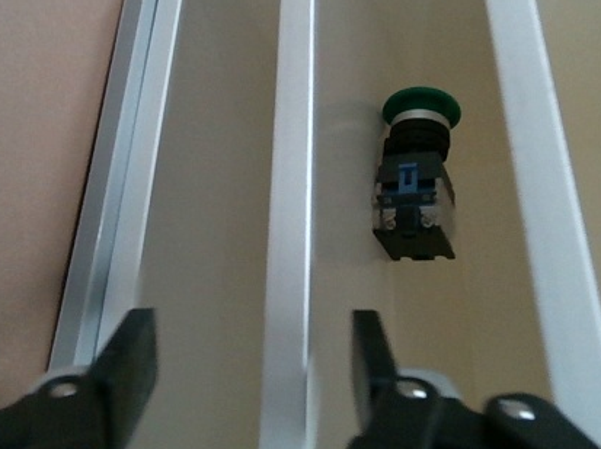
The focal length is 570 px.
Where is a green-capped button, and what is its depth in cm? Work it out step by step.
Position in the image: (421, 96)
Edges: (385, 103), (461, 108)
Size in the image = sqrt((461 - 385)^2 + (108 - 103)^2) = 76 px
Physical size ≈ 3.7 cm
Depth = focal length * physical size / size in the image = 570 * 3.7 / 76 = 27.8 cm
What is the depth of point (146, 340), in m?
0.148
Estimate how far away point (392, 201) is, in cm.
24.9
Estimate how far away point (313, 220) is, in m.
0.166
